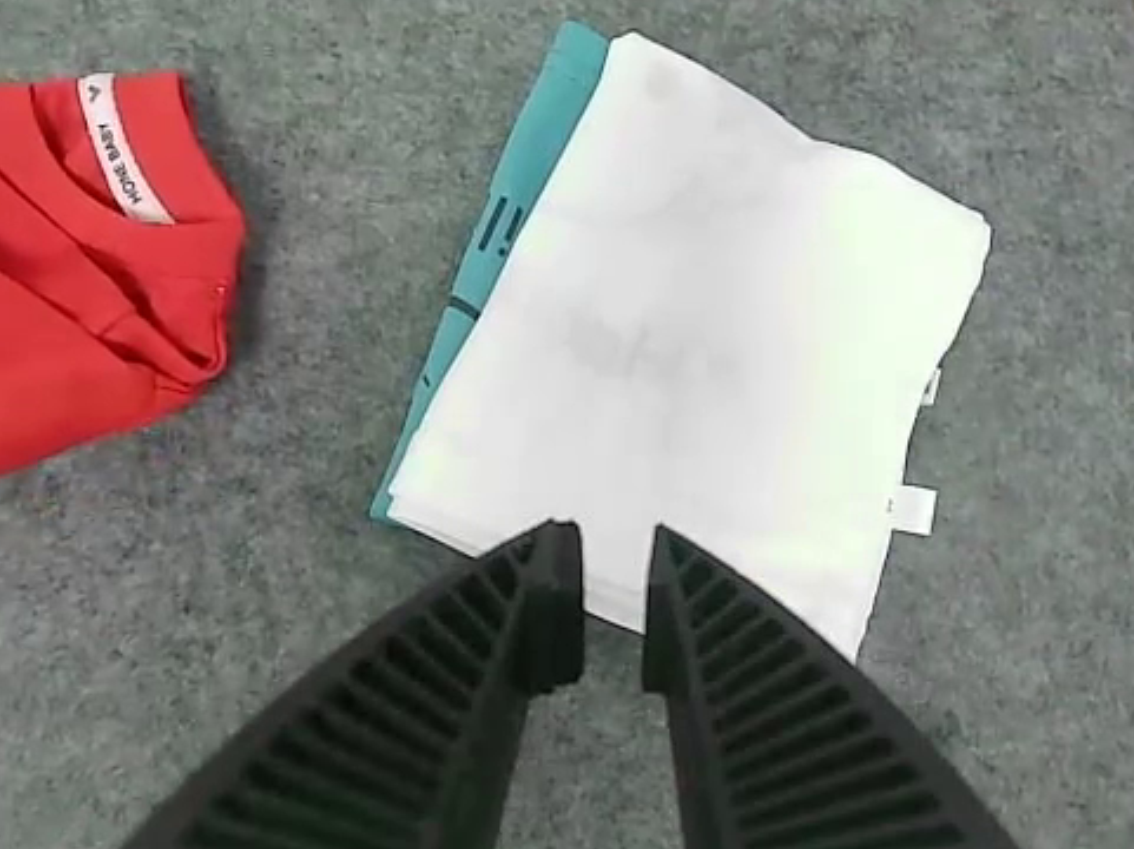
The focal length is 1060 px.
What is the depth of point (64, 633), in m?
0.286
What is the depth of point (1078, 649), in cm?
37.2
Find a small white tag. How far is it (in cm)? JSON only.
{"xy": [130, 189], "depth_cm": 30.3}
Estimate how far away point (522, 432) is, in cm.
30.1
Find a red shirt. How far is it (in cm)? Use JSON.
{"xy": [62, 227], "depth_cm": 29.4}
